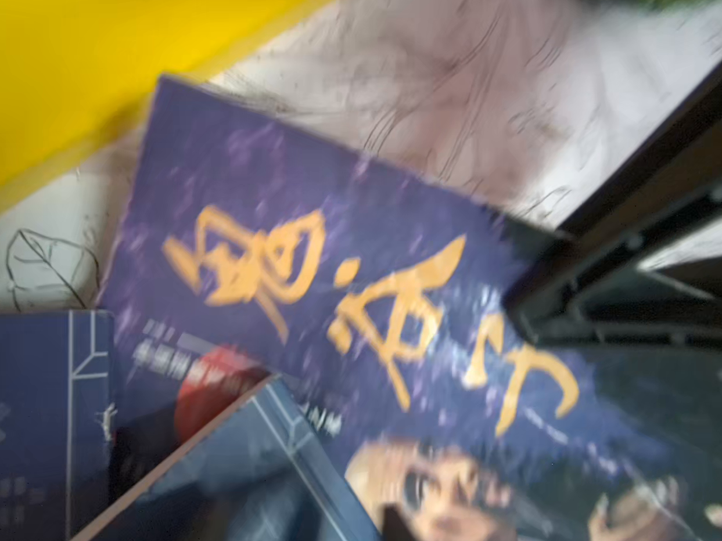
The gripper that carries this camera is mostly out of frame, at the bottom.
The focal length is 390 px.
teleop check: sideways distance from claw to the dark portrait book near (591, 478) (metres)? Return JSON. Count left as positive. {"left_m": -0.091}
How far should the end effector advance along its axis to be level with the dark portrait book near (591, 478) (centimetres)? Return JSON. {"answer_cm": 2.4}
